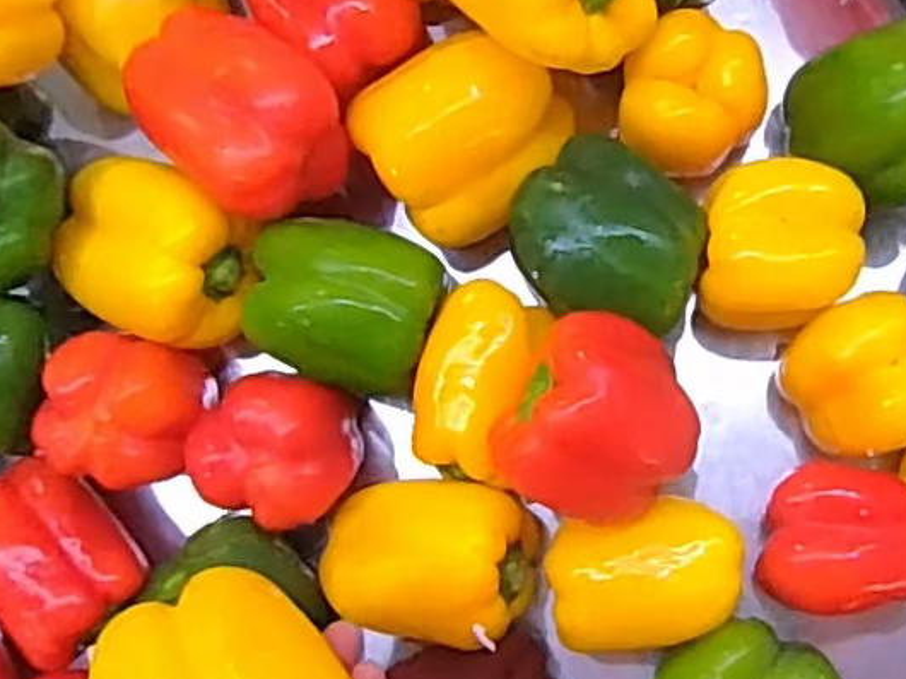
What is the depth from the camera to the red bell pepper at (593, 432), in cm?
44.0
